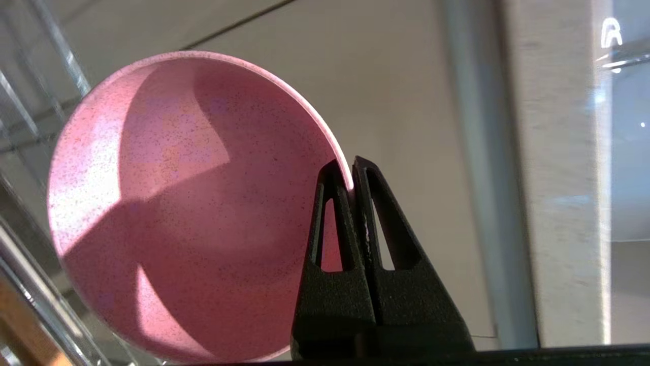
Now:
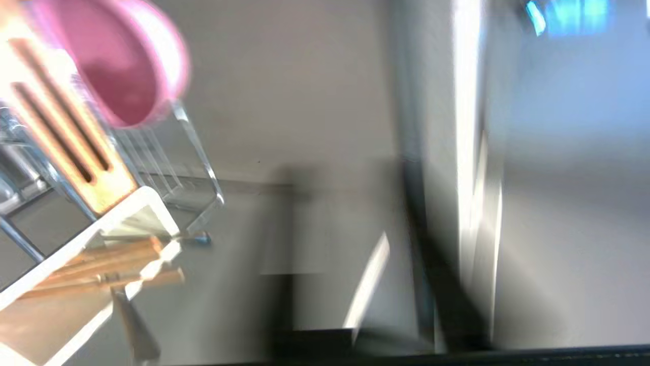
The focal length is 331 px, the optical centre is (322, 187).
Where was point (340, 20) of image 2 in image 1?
[400, 101]
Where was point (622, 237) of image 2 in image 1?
out of view
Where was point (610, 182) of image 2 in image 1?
out of view
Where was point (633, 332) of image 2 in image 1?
out of view
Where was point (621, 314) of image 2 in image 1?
out of view
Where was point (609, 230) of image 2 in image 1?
out of view
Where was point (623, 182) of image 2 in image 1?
out of view
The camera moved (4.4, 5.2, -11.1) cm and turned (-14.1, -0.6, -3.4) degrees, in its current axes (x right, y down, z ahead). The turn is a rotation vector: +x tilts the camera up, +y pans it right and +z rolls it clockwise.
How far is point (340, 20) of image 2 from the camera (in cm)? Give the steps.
Match in image 1: (400, 101)
Lens distortion: small
Corrected for the turn = (400, 101) rotated by (14.1, 0.6, 3.4) degrees = (420, 11)
Parallax in x = 420 - 340 = 80 px
Pixels from centre = 420 - 322 = 98 px
Depth = (focal length * move right - pixels from centre * move ahead) / parallax = (331 * 4.4 - 98 * (-11.1)) / 80 = (1456.4 - (-1087.8)) / 80 = 2544.2 / 80 = 31.8 cm
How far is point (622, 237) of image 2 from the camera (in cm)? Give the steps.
Match in image 1: out of view, so can't triangulate
Depth by eye: about 63.9 cm
